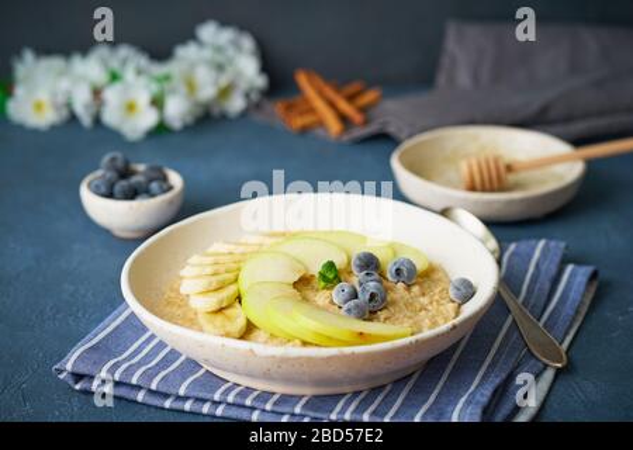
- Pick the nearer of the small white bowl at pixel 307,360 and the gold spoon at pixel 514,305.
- The small white bowl
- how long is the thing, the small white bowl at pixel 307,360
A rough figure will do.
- 0.18m
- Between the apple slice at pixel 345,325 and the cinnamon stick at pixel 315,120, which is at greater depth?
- The cinnamon stick
